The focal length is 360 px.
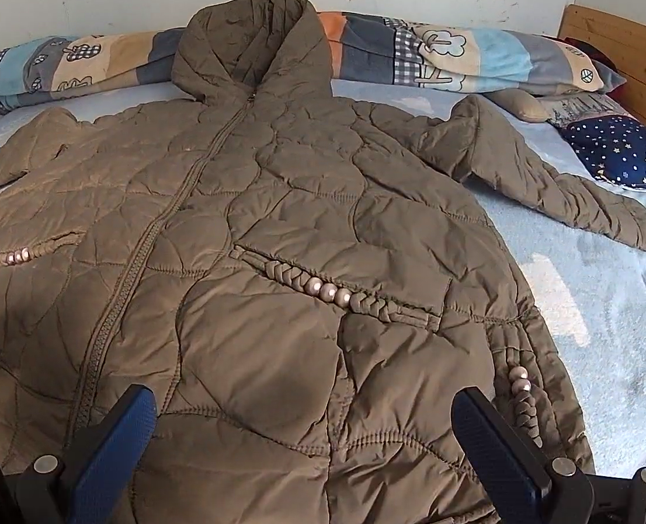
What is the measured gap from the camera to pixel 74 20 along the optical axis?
2.967 ft

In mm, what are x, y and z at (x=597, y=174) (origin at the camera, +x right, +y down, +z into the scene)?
(525, -176, 522)

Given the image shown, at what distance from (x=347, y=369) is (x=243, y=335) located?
0.062 m

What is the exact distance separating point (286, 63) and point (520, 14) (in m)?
1.098

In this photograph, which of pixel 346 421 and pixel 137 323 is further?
pixel 137 323

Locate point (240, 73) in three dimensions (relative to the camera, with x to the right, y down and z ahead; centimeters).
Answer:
(-14.5, -34.7, 58.0)

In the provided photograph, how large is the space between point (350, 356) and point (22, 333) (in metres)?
0.217

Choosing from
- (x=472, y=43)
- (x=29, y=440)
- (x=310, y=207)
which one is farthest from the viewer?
(x=472, y=43)

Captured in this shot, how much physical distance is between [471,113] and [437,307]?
295 mm

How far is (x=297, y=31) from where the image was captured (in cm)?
51.6

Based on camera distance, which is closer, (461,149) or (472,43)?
(461,149)

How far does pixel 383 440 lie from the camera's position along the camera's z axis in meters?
0.164

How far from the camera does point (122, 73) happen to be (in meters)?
0.693

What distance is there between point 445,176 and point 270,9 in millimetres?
491

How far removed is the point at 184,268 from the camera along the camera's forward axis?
0.237 metres

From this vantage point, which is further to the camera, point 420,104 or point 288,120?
point 420,104

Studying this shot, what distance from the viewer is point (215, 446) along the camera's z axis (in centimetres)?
15.5

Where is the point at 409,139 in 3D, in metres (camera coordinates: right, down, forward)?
(0.098, -0.139, 0.381)

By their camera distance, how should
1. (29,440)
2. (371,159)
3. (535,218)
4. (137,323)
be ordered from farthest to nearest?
1. (535,218)
2. (371,159)
3. (137,323)
4. (29,440)

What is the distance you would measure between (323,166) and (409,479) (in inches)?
10.51

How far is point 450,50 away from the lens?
66.5cm

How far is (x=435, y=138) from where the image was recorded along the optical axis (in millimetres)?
382

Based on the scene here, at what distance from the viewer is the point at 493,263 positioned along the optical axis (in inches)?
9.56
